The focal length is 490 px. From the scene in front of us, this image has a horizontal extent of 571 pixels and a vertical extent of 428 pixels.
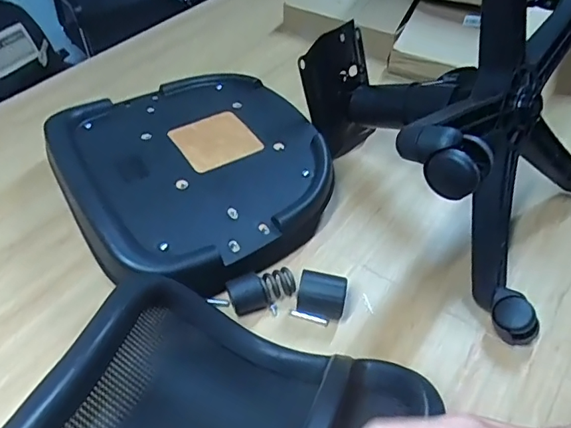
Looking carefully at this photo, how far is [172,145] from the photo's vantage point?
822mm

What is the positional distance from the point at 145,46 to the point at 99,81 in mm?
148

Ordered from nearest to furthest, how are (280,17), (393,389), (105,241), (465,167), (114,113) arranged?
(465,167)
(393,389)
(105,241)
(114,113)
(280,17)

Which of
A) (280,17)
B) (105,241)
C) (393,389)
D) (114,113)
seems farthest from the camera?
(280,17)

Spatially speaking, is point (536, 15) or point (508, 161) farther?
point (536, 15)

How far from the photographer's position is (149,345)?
1.950 ft

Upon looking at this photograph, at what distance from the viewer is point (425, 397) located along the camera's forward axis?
1.747ft

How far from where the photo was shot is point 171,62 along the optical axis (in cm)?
126.1

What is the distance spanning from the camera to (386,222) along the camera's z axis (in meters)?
0.823

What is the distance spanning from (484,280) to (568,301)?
135 millimetres

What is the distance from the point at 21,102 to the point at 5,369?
0.613m

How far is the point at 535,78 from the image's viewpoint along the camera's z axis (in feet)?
2.210

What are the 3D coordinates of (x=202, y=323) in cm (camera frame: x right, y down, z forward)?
(-10.5, 13.8, 61.8)

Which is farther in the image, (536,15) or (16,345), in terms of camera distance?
(536,15)

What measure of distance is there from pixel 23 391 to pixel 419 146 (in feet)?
1.833

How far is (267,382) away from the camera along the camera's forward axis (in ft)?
1.998

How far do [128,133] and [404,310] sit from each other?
54.2cm

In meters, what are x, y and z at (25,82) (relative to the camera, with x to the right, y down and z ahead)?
(-0.641, -0.323, 1.210)

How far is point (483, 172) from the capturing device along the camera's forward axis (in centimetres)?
46.8

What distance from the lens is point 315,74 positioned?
0.827 metres

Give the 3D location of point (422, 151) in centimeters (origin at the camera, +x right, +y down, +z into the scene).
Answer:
(13.1, -6.0, 46.8)

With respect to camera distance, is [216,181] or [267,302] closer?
[267,302]

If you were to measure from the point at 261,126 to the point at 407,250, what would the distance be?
1.064 ft
